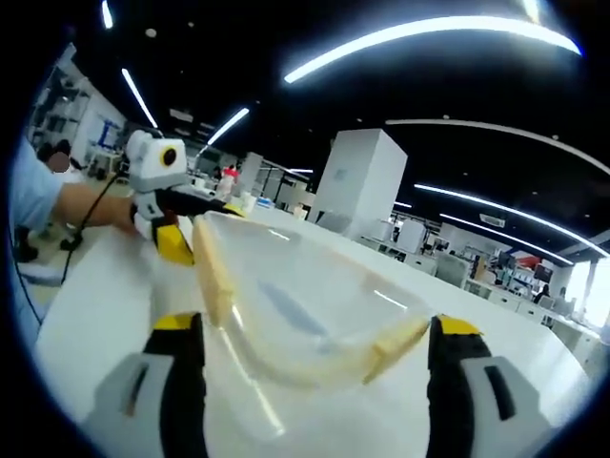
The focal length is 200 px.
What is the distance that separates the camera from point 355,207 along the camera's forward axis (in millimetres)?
3151

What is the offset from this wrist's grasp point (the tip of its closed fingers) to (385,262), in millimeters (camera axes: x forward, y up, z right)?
(732, -87, 300)

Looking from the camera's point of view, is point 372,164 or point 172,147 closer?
point 172,147

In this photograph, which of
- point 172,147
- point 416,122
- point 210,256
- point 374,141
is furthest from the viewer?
point 374,141

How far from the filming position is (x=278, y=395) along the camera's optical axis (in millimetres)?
93

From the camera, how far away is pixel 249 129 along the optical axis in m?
4.826

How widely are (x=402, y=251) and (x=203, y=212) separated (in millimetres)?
2574

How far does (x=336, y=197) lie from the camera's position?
3.445 metres

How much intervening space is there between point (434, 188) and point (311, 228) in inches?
185.77

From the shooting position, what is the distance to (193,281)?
18.7 cm

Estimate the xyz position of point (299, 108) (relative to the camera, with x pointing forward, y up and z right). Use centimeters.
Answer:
(345.9, 245.5, -33.3)

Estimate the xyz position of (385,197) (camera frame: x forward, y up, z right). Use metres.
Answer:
(3.599, 0.628, 1.303)

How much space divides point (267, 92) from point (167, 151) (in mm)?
3955

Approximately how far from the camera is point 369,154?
315.3 centimetres

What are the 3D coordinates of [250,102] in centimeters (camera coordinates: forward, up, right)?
(354.8, 280.7, -144.6)

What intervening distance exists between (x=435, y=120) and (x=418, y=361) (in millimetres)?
3247

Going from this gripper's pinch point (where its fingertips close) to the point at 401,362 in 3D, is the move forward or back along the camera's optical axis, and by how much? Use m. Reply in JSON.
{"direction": "forward", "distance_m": 0.034}

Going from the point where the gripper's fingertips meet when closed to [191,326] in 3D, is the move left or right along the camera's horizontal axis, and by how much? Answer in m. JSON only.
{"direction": "left", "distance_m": 0.073}

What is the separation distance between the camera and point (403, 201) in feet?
18.129

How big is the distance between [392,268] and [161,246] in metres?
0.762

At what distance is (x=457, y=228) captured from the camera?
214.95 inches

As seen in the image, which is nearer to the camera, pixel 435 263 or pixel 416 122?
pixel 435 263

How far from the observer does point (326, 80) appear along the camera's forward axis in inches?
98.09

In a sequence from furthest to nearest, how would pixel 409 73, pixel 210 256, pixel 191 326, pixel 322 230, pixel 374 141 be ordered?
pixel 374 141 → pixel 409 73 → pixel 322 230 → pixel 210 256 → pixel 191 326

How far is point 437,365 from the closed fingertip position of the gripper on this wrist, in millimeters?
79

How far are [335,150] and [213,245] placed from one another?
394.0cm
